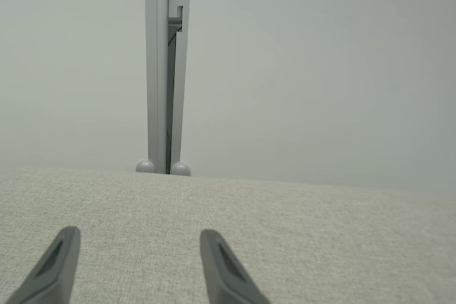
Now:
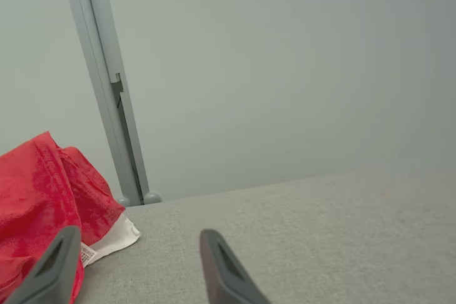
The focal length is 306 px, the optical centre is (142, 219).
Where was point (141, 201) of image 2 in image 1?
[167, 169]
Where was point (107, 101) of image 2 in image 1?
[159, 40]
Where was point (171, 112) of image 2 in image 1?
[231, 71]
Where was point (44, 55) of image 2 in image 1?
out of view
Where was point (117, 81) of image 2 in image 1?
[177, 16]
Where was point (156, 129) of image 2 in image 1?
[208, 88]
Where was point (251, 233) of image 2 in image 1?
[342, 251]
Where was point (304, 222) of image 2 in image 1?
[416, 253]
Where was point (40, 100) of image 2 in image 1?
[79, 21]
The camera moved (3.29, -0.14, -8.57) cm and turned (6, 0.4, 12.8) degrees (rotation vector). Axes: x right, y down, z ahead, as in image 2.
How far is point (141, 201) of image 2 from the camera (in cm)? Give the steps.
Same point in image 1: (167, 169)
Lens distortion: small
Without the rotation = (167, 169) rotated by (-6, -0.4, -12.8) degrees = (157, 197)
Disparity in x = 157 - 141 = 16 px
Pixels from centre = 157 - 142 = 15 px
Depth = (focal length × move right - pixels from centre × move ahead) / disparity = (306 × 3.29 - 15 × (-8.57)) / 16 = (1006.74 - (-128.55)) / 16 = 1135.29 / 16 = 71.0 cm
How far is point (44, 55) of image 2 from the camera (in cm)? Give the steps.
Same point in image 1: out of view, so can't triangulate
Depth ≈ 56.0 cm
